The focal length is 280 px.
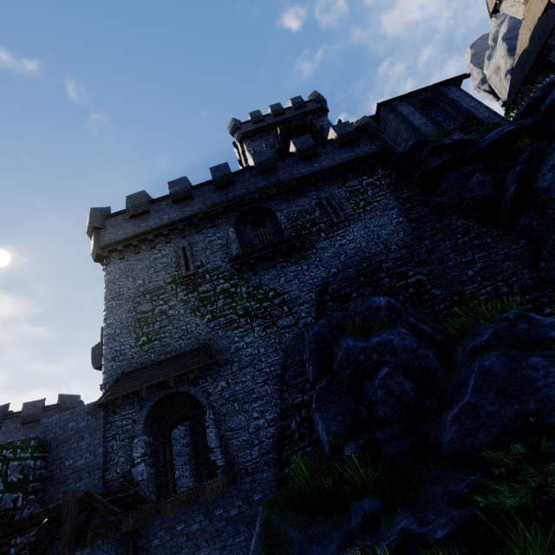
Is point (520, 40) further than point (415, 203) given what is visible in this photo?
Yes

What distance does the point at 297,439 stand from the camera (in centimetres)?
1059

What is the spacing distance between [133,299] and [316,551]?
556 inches

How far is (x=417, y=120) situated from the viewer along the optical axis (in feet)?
63.5

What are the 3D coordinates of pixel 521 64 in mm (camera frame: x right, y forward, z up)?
(19765, 22469, 17238)

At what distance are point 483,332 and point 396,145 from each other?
17.5m

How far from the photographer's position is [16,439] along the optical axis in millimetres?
24188

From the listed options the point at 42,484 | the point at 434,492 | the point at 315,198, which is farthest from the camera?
the point at 315,198

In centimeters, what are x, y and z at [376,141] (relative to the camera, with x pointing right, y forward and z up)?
(671, 1877, 918)

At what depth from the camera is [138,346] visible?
1419 centimetres

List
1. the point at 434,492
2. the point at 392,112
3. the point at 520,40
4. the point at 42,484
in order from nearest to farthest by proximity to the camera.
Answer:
the point at 434,492 < the point at 42,484 < the point at 392,112 < the point at 520,40

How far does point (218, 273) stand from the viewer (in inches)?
619

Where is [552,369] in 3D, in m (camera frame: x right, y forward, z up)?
(6.39, 6.45, -2.15)

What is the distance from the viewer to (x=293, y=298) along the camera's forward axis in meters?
14.3

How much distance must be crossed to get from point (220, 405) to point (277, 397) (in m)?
2.56

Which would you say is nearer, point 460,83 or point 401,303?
point 401,303

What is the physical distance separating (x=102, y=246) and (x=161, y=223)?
3.93 m

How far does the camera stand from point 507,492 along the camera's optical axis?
4926 millimetres

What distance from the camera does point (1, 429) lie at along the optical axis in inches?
953

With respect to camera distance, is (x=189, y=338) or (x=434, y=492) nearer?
(x=434, y=492)

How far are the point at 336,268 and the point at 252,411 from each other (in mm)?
8067

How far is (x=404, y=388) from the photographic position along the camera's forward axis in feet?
25.5

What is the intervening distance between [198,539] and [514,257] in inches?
686
